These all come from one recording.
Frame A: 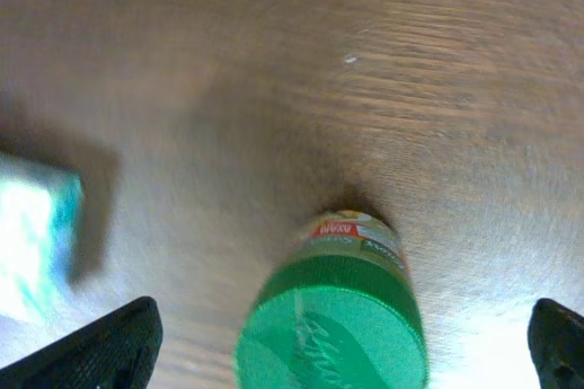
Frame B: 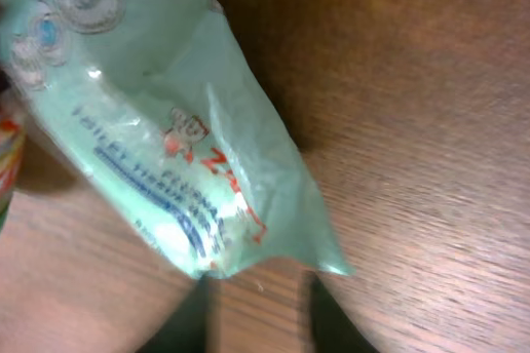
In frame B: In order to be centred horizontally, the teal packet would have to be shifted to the right.
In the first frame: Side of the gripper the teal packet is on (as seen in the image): left
